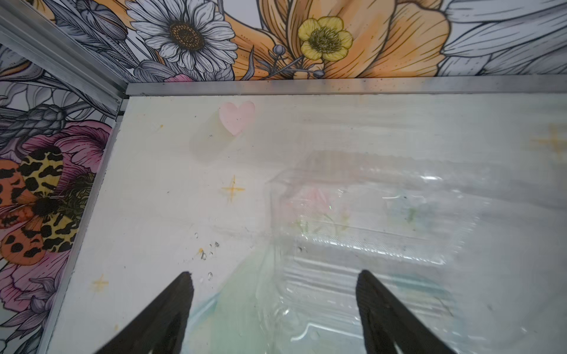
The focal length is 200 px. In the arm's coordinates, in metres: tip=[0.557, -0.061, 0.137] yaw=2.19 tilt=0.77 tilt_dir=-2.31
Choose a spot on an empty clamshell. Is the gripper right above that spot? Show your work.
Empty clamshell: at (368, 239)
Going straight down, the gripper lands at: (301, 255)
Error right in the picture ≈ 0.068 m
Error up in the picture ≈ 0.015 m
Picture right, in the arm's axes = (cos(yaw), sin(yaw)) = (cos(2.19), sin(2.19)) = (-0.580, 0.814)
Picture up, in the arm's axes = (-sin(yaw), cos(yaw)) = (-0.814, -0.580)
Move = error right × picture right + error up × picture up = 0.068 × (-0.580, 0.814) + 0.015 × (-0.814, -0.580) = (-0.052, 0.047) m
Target = tip + move = (0.557, -0.061) + (-0.052, 0.047) = (0.505, -0.014) m
Distance to move = √((-0.052)² + 0.047²) = 0.070 m
Lined up (within 0.02 m)? 0.070 ≥ 0.02, so no
